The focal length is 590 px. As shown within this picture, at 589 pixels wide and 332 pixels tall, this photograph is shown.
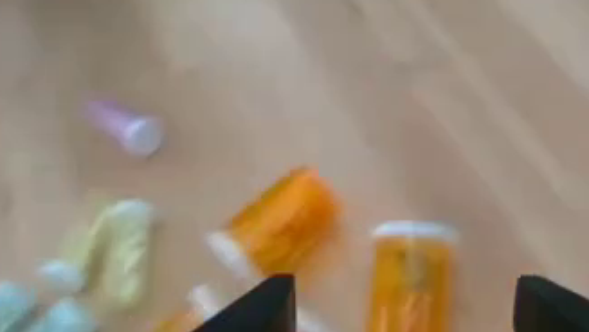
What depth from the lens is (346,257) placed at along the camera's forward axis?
338 millimetres

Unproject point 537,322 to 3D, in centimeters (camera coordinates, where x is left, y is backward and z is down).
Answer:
(-4.0, -9.2, 2.6)

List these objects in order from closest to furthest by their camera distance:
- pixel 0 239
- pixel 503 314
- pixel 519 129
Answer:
pixel 503 314
pixel 519 129
pixel 0 239

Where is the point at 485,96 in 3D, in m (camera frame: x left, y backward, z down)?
(-0.126, -0.379, -0.045)

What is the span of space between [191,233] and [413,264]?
149 mm

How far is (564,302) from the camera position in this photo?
0.09 metres

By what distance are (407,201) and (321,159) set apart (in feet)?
0.22

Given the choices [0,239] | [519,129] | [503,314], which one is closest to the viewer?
[503,314]

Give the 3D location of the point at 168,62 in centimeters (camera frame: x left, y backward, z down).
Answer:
(9.6, -46.9, -7.9)

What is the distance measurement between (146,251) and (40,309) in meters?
0.07

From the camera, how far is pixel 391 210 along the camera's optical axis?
1.145 ft

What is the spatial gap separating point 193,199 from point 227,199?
0.02 m

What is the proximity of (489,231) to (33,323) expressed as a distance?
0.28 meters

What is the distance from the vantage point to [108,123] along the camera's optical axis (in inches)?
16.64

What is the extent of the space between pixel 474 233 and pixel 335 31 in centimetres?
19.6

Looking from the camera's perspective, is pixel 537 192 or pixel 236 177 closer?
pixel 537 192

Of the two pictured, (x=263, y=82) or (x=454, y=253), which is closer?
(x=454, y=253)

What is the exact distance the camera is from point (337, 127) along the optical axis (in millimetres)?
394

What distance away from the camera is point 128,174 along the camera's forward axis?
0.41 m

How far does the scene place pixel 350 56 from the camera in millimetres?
427

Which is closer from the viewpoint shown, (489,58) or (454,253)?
(454,253)

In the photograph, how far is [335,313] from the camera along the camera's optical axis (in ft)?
1.05

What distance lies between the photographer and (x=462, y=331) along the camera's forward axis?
0.976 ft
